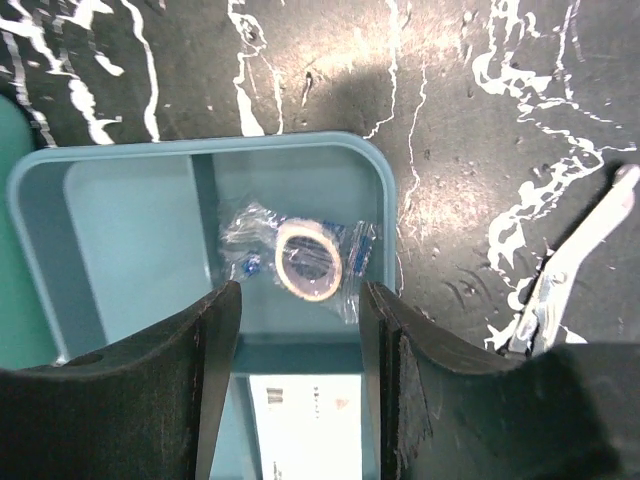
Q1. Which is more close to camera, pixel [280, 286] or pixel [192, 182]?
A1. pixel [192, 182]

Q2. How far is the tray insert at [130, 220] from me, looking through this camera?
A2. 18.6 cm

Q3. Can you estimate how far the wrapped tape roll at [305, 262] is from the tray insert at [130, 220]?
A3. 8.7 cm

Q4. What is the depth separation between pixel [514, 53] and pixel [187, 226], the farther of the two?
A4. 3.2 cm

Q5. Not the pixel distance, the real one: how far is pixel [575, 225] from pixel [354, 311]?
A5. 10.8 cm

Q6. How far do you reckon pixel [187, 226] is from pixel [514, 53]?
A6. 15.7 cm

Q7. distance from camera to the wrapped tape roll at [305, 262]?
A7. 17.1 cm

